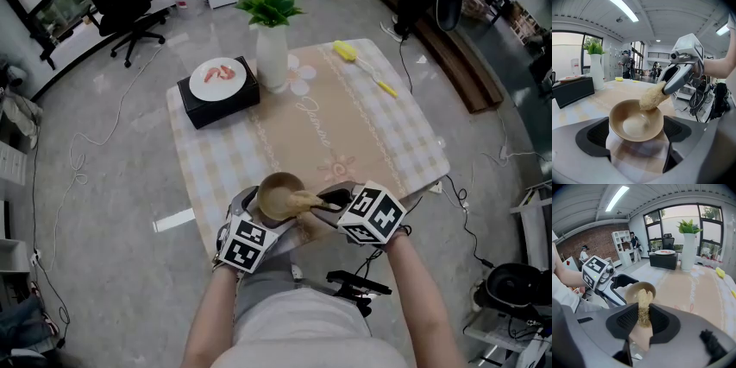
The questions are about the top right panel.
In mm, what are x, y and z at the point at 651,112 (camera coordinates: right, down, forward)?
(22, 56, 146)

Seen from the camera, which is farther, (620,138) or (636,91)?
(636,91)

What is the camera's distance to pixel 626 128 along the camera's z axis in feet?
0.37

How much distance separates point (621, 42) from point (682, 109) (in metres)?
4.45

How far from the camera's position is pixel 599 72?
27.3 cm

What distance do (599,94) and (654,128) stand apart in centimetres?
31.4

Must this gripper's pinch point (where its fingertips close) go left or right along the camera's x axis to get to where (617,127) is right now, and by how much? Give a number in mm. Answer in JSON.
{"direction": "left", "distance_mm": 49}

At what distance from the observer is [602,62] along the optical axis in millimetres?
1939

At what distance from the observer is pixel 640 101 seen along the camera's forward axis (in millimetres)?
126

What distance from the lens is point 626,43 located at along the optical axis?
97.32 inches

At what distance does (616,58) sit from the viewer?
2.13 metres

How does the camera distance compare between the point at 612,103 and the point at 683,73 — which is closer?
the point at 683,73

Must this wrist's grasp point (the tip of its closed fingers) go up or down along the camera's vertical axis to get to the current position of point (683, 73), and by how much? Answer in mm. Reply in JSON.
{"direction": "up", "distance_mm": 92}

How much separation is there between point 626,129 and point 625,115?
0.04 meters

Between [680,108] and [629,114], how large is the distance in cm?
194.7

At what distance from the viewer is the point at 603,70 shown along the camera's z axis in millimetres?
2068

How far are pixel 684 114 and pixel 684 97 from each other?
38.98 inches

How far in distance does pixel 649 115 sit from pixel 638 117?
0.111ft

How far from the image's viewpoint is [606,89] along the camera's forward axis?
0.31 metres

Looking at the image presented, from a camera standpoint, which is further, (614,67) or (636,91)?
(614,67)

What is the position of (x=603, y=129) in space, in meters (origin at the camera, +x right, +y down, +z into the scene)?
(-0.070, 0.068, 0.070)

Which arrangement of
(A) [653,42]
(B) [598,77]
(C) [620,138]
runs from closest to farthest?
(C) [620,138], (B) [598,77], (A) [653,42]

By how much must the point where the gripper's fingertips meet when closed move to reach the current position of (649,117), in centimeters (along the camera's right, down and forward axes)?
(2.4, 2.1, 3.3)

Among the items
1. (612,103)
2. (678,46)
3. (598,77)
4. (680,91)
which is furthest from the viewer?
(680,91)

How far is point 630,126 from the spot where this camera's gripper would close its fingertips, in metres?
0.05

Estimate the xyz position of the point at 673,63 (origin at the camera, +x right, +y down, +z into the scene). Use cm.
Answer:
(10.1, -9.4, 16.3)

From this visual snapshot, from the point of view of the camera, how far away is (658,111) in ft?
0.43
